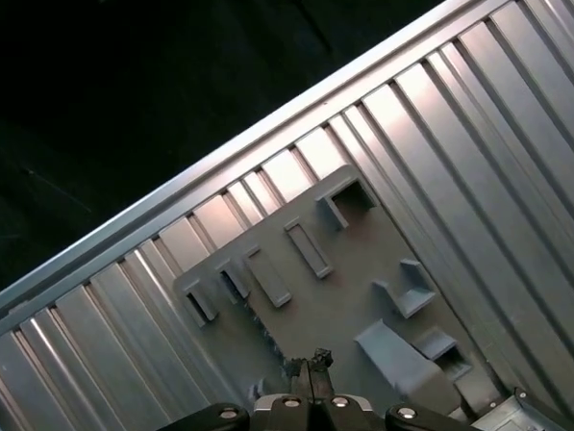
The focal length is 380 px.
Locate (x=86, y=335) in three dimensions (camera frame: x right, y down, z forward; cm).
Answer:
(-19.2, 11.5, 35.9)

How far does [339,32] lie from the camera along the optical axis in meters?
1.188

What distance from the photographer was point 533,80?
38.0 cm

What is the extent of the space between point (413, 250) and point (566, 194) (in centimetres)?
16.4

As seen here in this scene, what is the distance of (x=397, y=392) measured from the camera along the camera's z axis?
230 mm

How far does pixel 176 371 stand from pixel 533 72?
0.458m

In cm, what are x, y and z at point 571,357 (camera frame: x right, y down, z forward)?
(27.9, 13.9, 37.2)

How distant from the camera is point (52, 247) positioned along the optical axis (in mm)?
1134

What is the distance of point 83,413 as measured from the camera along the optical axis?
1.166 feet

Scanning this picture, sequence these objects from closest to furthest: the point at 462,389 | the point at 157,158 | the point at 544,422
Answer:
1. the point at 544,422
2. the point at 462,389
3. the point at 157,158

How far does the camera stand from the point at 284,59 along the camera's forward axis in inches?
46.46

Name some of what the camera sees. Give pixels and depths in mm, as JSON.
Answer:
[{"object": "tray", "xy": [341, 297], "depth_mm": 361}]

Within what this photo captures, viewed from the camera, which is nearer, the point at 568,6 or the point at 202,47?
the point at 568,6

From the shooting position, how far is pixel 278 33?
46.71 inches

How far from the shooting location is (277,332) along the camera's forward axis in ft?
1.172

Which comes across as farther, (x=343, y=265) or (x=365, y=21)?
(x=365, y=21)

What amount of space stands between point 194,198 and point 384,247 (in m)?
0.188

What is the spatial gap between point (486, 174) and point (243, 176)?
24.0 cm
